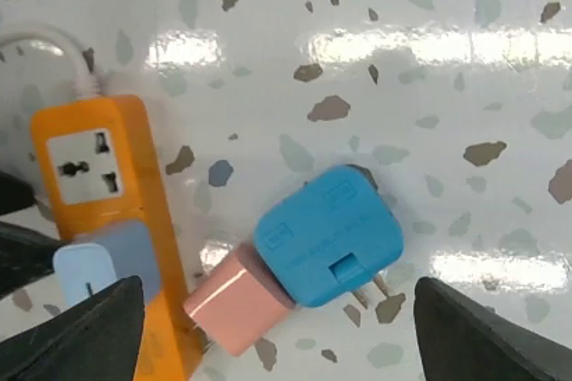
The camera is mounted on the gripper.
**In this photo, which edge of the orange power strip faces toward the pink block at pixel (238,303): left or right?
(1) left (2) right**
2

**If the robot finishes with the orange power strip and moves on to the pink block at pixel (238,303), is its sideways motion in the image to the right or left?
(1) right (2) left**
1

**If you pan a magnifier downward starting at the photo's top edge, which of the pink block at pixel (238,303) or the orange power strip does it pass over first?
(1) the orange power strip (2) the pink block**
1

